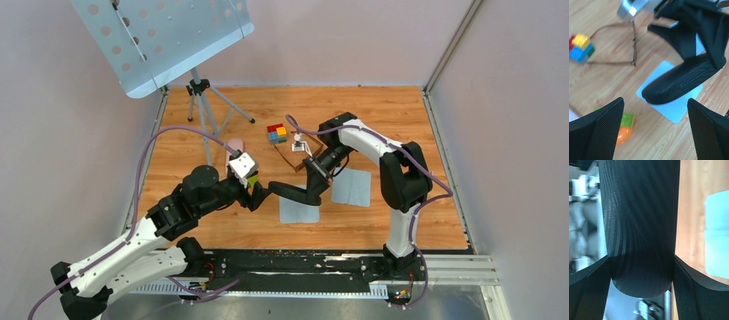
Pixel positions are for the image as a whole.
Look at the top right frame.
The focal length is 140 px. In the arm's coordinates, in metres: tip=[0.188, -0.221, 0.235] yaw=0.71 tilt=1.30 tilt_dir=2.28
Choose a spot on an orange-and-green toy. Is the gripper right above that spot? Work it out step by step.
Orange-and-green toy: at (625, 125)
Where the gripper would land: (655, 127)
Error right in the picture ~ -0.070 m
Error up in the picture ~ 0.000 m
Picture right, in the arm's axes = (cos(yaw), sin(yaw)) = (cos(0.71), sin(0.71)) = (0.758, 0.652)
Picture up, in the arm's axes = (-sin(yaw), cos(yaw)) = (-0.652, 0.758)
Move = error right * picture right + error up * picture up = -0.070 * (0.758, 0.652) + 0.000 * (-0.652, 0.758) = (-0.053, -0.046) m
Goal = tip + move = (0.188, -0.221) + (-0.053, -0.046) = (0.135, -0.267) m
Distance to move = sqrt((-0.053)**2 + (-0.046)**2) = 0.070 m
Lined up (within 0.02 m)? 0.070 >= 0.02, so no
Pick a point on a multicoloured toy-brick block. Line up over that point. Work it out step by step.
Multicoloured toy-brick block: at (578, 48)
Where the gripper would land: (655, 127)
Error right in the picture ~ -0.218 m
Error up in the picture ~ 0.199 m
Picture right, in the arm's axes = (cos(yaw), sin(yaw)) = (cos(0.71), sin(0.71)) = (0.758, 0.652)
Picture up, in the arm's axes = (-sin(yaw), cos(yaw)) = (-0.652, 0.758)
Move = error right * picture right + error up * picture up = -0.218 * (0.758, 0.652) + 0.199 * (-0.652, 0.758) = (-0.295, 0.009) m
Goal = tip + move = (0.188, -0.221) + (-0.295, 0.009) = (-0.107, -0.212) m
Distance to move = sqrt((-0.295)**2 + 0.009**2) = 0.295 m
Already lined up (within 0.02 m)? 0.295 >= 0.02, so no
